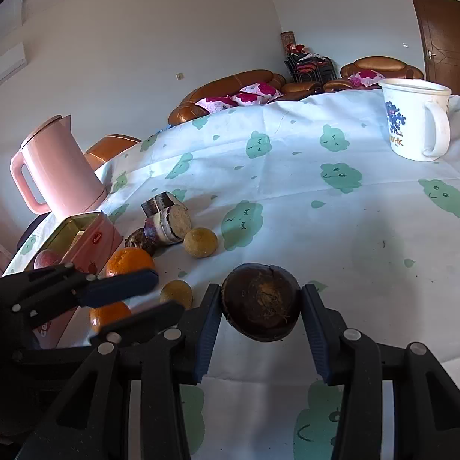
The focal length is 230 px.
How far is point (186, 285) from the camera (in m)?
0.158
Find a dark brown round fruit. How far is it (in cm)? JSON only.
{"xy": [260, 296], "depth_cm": 10.6}
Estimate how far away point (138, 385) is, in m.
0.114
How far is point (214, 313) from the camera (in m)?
0.098
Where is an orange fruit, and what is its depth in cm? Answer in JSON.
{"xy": [131, 259], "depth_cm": 17.2}
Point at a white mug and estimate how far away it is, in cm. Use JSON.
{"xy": [414, 103], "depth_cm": 18.4}
